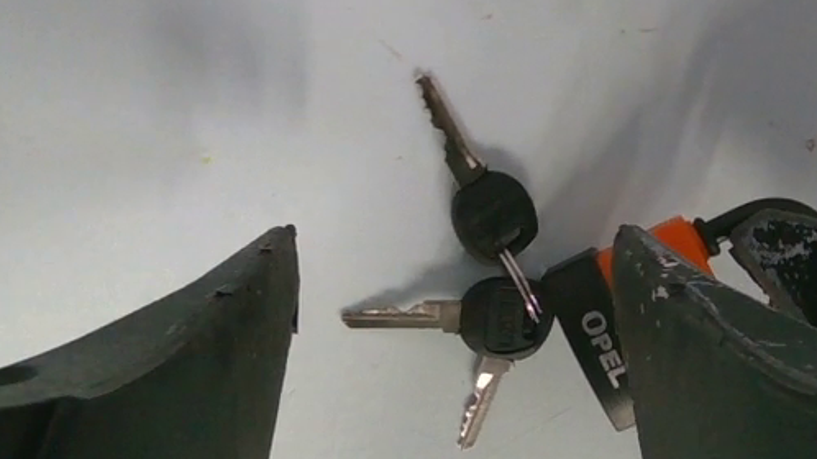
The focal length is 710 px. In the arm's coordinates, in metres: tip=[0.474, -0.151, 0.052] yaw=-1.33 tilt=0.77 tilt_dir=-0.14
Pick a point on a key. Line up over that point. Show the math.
Key: at (494, 207)
Where the gripper would land: (408, 209)
Error right in the picture: about 0.021 m
Error up in the picture: about 0.000 m
Picture right, in the arm's axes = (cos(yaw), sin(yaw)) = (cos(-1.33), sin(-1.33)) = (0.238, -0.971)
Picture up, in the arm's axes = (-sin(yaw), cos(yaw)) = (0.971, 0.238)
Move = error right * picture right + error up * picture up = 0.021 * (0.238, -0.971) + 0.000 * (0.971, 0.238) = (0.005, -0.020) m
New position = tip + move = (0.474, -0.151) + (0.005, -0.020) = (0.479, -0.171) m
Distance to move = sqrt(0.005^2 + (-0.020)^2) = 0.021 m
Lined up already (within 0.02 m)? 0.021 >= 0.02, so no
